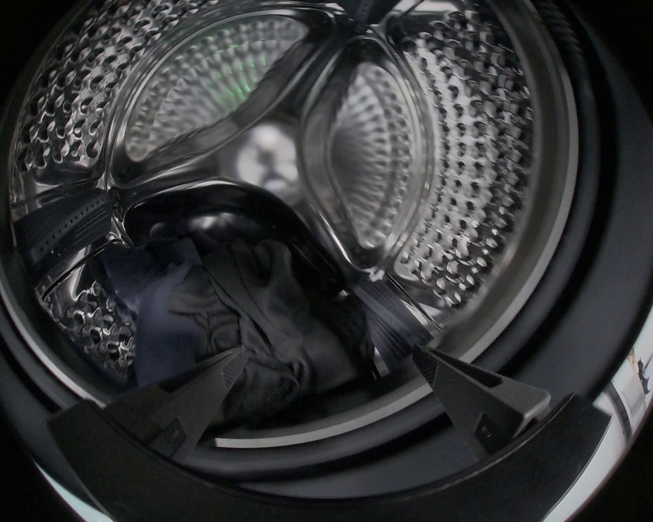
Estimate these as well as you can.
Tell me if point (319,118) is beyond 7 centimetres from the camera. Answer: Yes.
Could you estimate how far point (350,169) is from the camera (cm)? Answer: Roughly 22.0 centimetres.
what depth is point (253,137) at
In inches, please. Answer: Roughly 6.4 inches.
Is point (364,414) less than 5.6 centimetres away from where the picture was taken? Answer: No.
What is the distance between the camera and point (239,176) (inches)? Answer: Roughly 7.2 inches.
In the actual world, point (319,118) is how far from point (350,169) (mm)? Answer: Roughly 77 millimetres.
